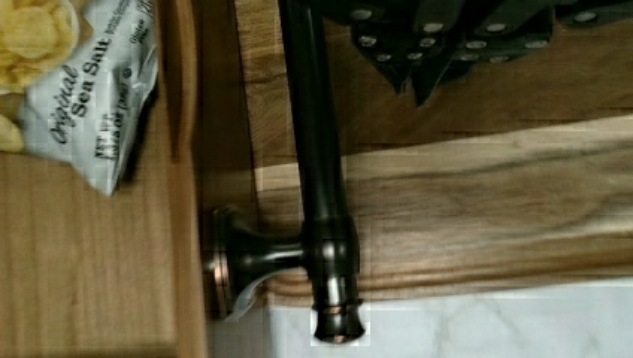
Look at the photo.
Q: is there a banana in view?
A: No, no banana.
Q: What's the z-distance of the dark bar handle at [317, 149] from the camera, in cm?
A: Somewhere near 22.4 cm.
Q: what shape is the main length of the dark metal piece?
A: It's a long, straight, round bar.
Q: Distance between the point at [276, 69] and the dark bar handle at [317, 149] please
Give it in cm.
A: That's roughly 9.9 cm.
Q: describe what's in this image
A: A close-up of a dark metal bar handle mounted on a wooden edge, with a chip bag and some chips on the left, wooden boards and pale marble-look surface on the right, and black gripper fingers at the top.
